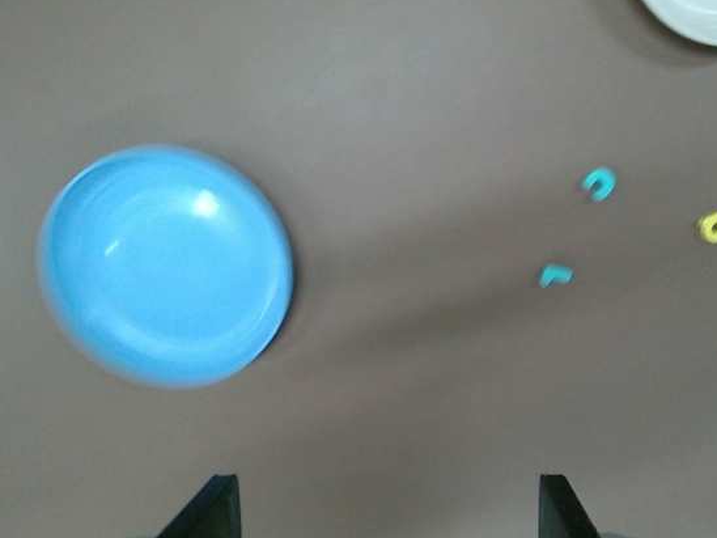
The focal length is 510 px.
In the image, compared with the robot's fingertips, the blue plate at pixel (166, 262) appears higher.
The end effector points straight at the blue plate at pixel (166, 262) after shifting 20.9 centimetres left and 6.5 centimetres up.
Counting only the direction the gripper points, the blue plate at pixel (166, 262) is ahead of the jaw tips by 27.4 centimetres.
